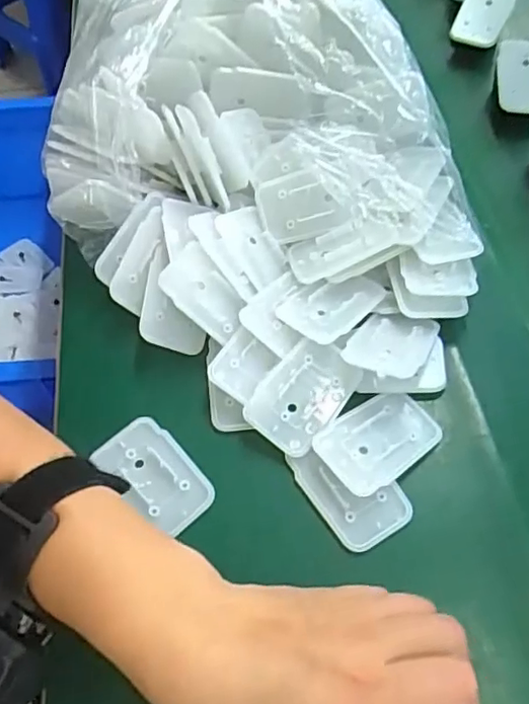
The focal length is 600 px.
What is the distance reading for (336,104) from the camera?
0.375 metres

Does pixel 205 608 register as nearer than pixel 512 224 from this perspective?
Yes

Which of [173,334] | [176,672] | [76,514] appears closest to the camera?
[176,672]

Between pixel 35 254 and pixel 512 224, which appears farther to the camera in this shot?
pixel 35 254

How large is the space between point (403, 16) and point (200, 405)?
46.7cm

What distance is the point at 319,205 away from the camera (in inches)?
15.20

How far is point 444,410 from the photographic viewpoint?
34.5 cm

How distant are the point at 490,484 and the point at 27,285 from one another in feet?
1.930

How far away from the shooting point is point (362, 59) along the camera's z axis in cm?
38.1

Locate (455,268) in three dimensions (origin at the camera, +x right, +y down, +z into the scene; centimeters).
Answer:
(11.6, -5.0, 36.1)

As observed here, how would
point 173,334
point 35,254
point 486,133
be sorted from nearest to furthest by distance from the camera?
point 173,334, point 486,133, point 35,254

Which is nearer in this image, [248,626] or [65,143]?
[248,626]

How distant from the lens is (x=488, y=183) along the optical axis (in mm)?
449

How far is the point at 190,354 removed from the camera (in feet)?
1.225

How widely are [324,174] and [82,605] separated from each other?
0.909 ft

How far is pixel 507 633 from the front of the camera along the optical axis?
0.948 ft

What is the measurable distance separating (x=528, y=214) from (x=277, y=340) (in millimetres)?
212

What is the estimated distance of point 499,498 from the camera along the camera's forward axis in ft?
1.051

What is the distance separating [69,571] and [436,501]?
0.187 metres

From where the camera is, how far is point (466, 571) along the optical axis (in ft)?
0.995

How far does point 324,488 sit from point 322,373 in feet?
0.215

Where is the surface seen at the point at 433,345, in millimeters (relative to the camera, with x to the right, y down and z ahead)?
(100, -4, 354)

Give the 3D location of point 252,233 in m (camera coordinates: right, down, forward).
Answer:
(-0.008, -0.077, 0.389)
